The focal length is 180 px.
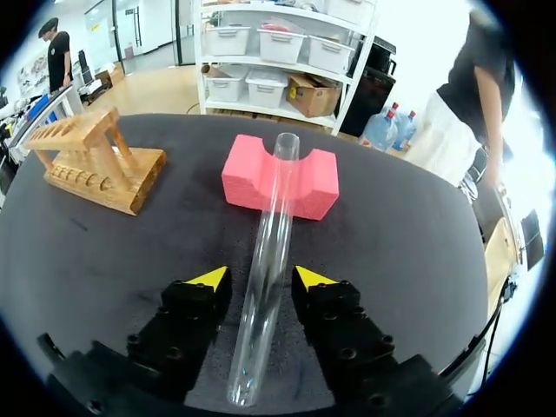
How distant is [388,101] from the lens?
1.364 metres

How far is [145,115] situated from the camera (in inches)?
8.11

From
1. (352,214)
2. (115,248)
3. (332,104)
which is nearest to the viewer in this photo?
(115,248)

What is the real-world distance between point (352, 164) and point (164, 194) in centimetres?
19.8

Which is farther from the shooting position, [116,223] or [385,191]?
[385,191]

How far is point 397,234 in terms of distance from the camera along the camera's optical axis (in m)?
0.150

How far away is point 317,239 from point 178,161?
0.149 metres

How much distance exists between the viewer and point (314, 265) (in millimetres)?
128

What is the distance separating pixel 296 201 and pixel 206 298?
0.089 m

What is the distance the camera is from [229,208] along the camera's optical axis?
0.478ft

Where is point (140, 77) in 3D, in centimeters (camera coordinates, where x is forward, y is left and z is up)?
(212.3, 226.2, 223.2)

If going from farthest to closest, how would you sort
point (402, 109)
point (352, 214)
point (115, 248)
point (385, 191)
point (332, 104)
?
point (402, 109), point (332, 104), point (385, 191), point (352, 214), point (115, 248)

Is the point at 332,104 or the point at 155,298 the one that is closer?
the point at 155,298

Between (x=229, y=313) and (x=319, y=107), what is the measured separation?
4.782ft

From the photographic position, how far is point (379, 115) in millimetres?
1117

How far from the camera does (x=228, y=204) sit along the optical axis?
147 mm

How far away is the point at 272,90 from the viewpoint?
3.852 ft

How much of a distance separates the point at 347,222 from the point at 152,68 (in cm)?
425.4

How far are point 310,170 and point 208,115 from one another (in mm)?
163

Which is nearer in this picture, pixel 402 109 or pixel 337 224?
pixel 337 224

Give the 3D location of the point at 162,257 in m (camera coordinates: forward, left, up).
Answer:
(0.116, 0.078, -0.041)

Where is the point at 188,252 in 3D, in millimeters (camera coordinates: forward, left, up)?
(122, 57, -37)

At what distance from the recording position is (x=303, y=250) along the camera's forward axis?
13.4 cm
